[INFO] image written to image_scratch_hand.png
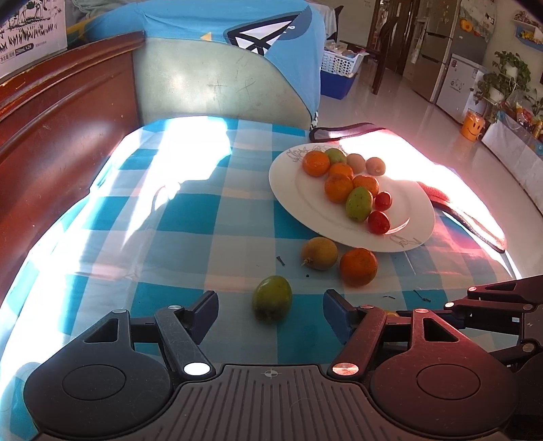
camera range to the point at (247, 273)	203 millimetres
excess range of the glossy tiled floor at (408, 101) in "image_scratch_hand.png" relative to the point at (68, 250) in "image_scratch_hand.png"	1816 millimetres
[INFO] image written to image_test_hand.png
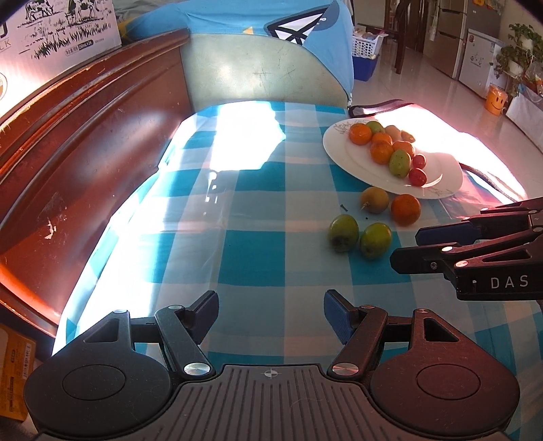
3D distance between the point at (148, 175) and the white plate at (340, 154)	259 millimetres
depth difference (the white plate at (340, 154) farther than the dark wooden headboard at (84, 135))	124 millimetres
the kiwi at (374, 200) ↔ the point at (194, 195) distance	197 millimetres
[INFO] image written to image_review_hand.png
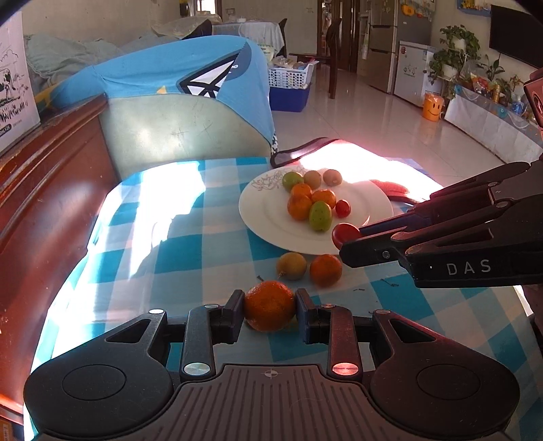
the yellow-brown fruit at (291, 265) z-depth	243 millimetres
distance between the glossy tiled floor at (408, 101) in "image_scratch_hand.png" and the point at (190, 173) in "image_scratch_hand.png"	2572 millimetres
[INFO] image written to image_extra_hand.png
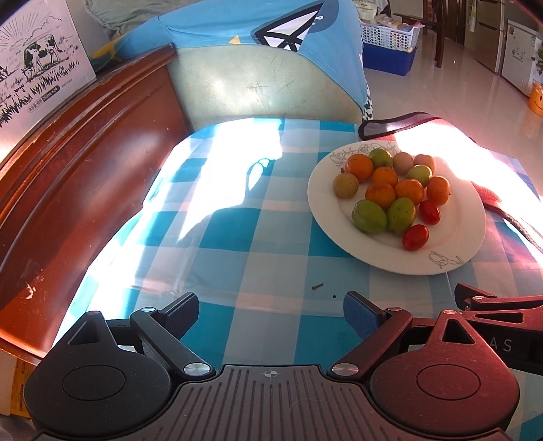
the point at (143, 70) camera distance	278 millimetres
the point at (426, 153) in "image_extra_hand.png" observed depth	284 millimetres
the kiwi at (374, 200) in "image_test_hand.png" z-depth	236 millimetres
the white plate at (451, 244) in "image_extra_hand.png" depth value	195 millimetres
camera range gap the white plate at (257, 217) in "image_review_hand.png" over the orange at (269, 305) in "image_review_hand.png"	178 millimetres
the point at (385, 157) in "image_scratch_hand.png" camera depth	342 millimetres
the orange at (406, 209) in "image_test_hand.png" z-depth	223 millimetres
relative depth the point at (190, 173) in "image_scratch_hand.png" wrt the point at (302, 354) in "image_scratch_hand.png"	129 millimetres
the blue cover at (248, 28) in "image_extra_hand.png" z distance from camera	292 millimetres
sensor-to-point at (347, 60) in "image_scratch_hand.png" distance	1323 millimetres
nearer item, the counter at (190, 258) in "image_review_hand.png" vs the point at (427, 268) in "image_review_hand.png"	the point at (427, 268) in "image_review_hand.png"
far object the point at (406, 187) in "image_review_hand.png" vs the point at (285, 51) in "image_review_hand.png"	the point at (285, 51) in "image_review_hand.png"
